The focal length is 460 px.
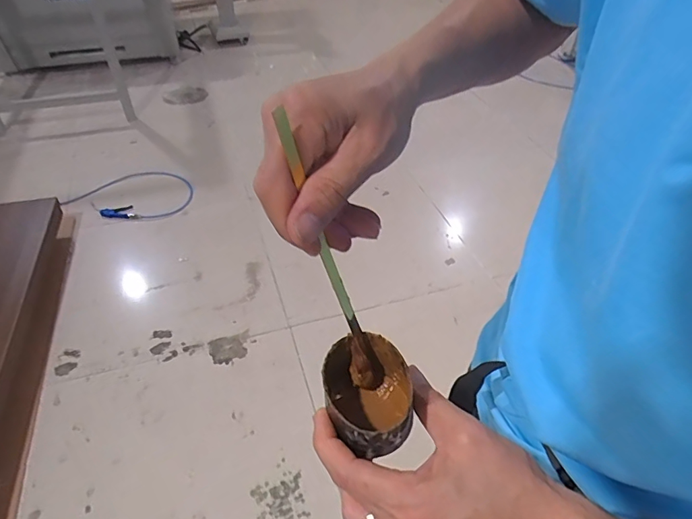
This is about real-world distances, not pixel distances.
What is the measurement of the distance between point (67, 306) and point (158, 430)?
0.64 m

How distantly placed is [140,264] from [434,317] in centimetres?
121.0

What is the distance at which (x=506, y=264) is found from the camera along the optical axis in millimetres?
1961

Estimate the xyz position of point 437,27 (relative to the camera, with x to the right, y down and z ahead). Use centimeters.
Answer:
(6.5, -16.4, 32.9)

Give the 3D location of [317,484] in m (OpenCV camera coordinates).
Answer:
(-0.082, 0.622, 1.271)

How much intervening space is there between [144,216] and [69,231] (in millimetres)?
320

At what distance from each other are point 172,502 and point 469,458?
1241 mm

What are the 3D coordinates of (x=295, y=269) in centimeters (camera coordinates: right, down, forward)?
(-21.6, 4.1, 194.2)

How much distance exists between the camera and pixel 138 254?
6.350 ft

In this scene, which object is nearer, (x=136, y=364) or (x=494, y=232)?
(x=136, y=364)

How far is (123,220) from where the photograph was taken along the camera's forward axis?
209.4 cm

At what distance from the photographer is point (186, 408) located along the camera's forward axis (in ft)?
4.71

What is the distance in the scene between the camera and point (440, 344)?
170.9 cm

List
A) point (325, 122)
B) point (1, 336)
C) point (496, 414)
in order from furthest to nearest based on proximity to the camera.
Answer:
point (1, 336) > point (496, 414) > point (325, 122)

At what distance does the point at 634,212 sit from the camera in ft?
0.74

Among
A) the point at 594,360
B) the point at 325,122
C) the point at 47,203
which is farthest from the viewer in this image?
the point at 47,203

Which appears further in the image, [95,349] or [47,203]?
[47,203]

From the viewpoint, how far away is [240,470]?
130.5 cm

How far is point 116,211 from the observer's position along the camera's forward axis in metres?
2.13

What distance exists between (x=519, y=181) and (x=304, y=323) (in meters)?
1.26

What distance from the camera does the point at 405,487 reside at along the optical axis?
265 millimetres

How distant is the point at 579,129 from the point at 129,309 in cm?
175.6

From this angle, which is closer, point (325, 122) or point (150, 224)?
point (325, 122)
